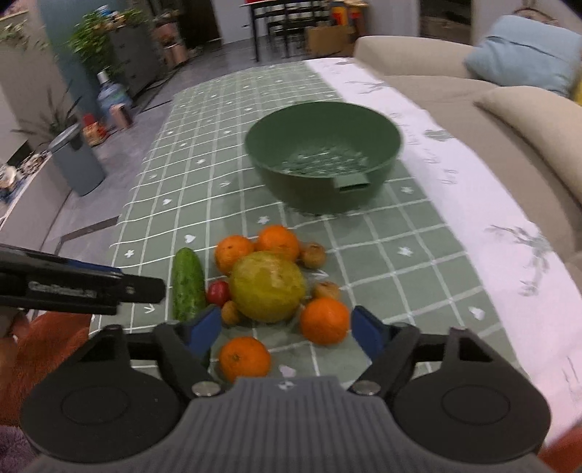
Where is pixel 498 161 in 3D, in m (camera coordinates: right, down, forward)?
(0.372, -0.149, 0.358)

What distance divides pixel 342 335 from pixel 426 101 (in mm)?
593

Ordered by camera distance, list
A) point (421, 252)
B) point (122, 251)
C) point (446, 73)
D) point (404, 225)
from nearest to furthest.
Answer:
point (421, 252) → point (404, 225) → point (122, 251) → point (446, 73)

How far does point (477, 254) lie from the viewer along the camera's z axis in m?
0.26

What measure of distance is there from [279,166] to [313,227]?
13.1 cm

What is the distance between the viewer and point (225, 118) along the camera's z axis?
22.41 inches

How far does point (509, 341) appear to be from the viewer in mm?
192

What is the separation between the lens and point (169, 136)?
0.57 metres

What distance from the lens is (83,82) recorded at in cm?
171.5

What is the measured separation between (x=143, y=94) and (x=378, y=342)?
368.4 cm

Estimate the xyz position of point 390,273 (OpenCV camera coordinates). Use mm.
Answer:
(107, 29, 267)

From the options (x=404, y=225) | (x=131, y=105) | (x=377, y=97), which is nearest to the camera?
(x=404, y=225)

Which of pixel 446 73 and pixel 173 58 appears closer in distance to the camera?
pixel 446 73

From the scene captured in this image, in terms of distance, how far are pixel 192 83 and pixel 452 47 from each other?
2.56 metres

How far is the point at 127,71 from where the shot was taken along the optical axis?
2.08 meters

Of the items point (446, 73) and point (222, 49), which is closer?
point (446, 73)

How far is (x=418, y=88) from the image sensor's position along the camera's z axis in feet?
1.90

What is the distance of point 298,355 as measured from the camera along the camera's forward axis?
0.751 ft

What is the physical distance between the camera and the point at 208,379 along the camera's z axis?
0.06m

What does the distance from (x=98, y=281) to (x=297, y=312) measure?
0.604ft

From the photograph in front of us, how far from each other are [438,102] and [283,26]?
109.00 inches

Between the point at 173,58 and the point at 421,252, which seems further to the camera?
the point at 173,58

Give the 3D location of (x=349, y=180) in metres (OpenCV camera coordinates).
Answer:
(0.057, -0.060, 0.243)
